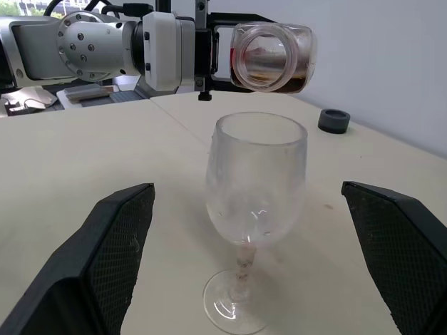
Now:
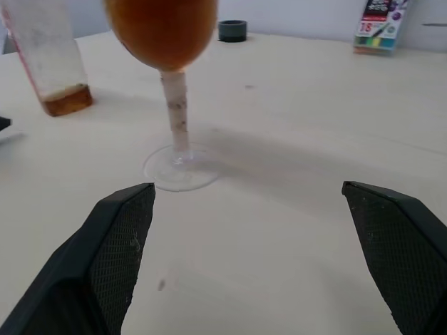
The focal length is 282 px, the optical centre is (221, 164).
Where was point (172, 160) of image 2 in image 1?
[231, 287]
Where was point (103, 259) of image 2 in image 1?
on the gripper
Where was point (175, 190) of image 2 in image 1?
[223, 329]
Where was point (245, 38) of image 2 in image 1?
[345, 131]
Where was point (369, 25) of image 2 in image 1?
out of view
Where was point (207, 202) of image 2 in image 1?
out of view
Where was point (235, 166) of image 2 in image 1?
[285, 320]
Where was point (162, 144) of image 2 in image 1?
[229, 261]
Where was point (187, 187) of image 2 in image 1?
[235, 329]
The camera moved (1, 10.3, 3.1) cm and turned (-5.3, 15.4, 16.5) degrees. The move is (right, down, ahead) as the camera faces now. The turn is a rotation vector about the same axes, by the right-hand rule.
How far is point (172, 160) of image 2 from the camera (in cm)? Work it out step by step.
Match in image 1: (231, 287)
Lens distortion: small
Corrected for the turn = (231, 287) rotated by (5.3, -15.4, -16.5) degrees = (187, 261)
Shift in y = 261 - 160 = 101 px
Pixels from centre = 261 - 164 = 97 px
Depth = (focal length * move down - pixels from centre * move ahead) / shift = (282 * 10.3 - 97 * 3.1) / 101 = (2904.6 - 300.7) / 101 = 2603.9 / 101 = 25.8 cm
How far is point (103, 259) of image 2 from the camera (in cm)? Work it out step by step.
Match in image 1: it moves with the camera, so can't triangulate
Depth ≈ 6.2 cm
